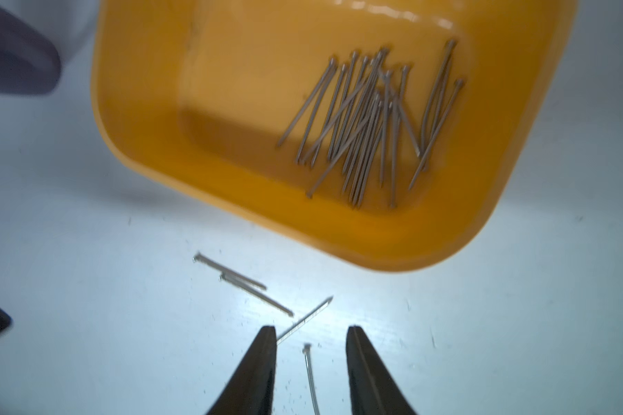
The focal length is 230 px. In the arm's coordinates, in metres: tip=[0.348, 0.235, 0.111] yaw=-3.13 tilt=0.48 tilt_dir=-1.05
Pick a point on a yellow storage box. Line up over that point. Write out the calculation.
Yellow storage box: at (138, 118)
Where the gripper would land: (340, 266)
Offset right in the image ~ -0.145 m
Offset up in the image ~ 0.107 m
Image right, in the arm's axes = (cos(yaw), sin(yaw)) = (cos(-3.13), sin(-3.13)) = (-1.000, -0.012)
Image up, in the arm's axes = (-sin(yaw), cos(yaw)) = (0.012, -1.000)
Move = offset right * image right + offset up * image up = -0.145 * (-1.000, -0.012) + 0.107 * (0.012, -1.000) = (0.146, -0.105) m
New position = tip + move = (0.348, 0.235) + (0.146, -0.105) = (0.494, 0.130) m
Distance to move = sqrt(0.146**2 + (-0.105)**2) = 0.180 m
Lined up before the move (within 0.02 m)? 0.180 >= 0.02, so no
